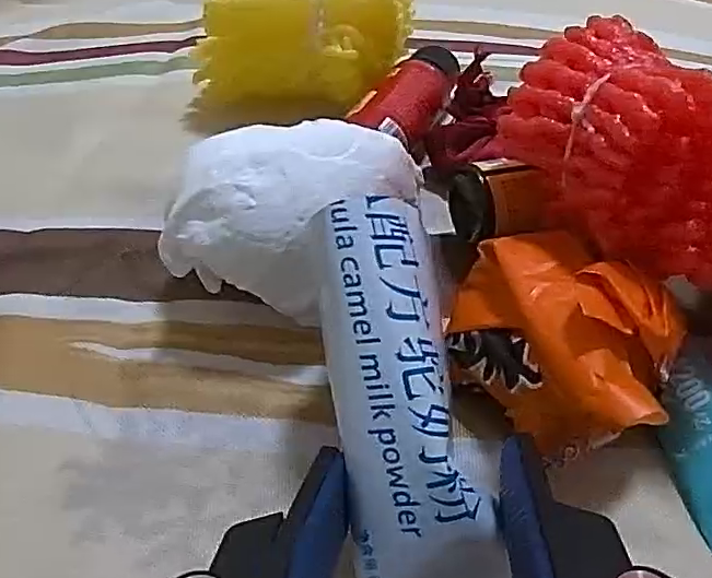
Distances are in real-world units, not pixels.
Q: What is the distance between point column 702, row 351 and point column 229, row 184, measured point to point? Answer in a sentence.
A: In the real scene, point column 702, row 351 and point column 229, row 184 are separated by 11.6 centimeters, point to point.
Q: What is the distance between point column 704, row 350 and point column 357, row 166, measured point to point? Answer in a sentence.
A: In the real scene, point column 704, row 350 and point column 357, row 166 are separated by 9.3 centimeters, point to point.
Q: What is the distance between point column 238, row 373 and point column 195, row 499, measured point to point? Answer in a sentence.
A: In the real scene, point column 238, row 373 and point column 195, row 499 are separated by 3.4 centimeters, point to point.
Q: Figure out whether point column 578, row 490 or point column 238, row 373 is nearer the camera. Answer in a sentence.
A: Weighing point column 238, row 373 against point column 578, row 490 for camera distance, the nearer is point column 578, row 490.
